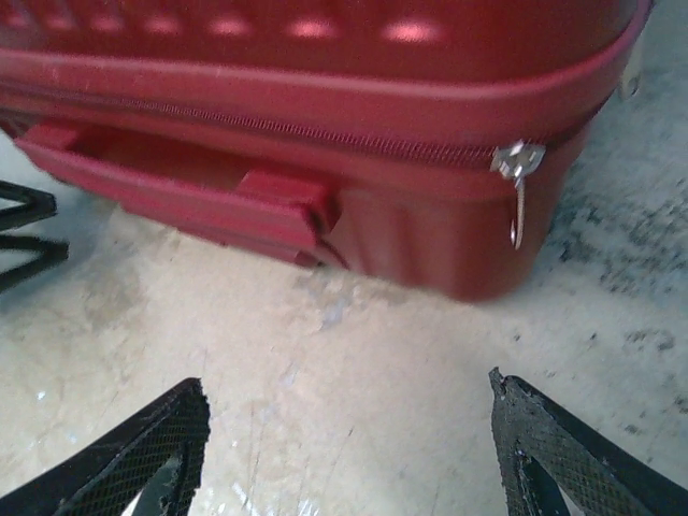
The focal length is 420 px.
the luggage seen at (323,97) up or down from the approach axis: up
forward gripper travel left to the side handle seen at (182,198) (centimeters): 12
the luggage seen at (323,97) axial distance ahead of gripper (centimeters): 7
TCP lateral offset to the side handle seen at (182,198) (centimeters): 8 to the left
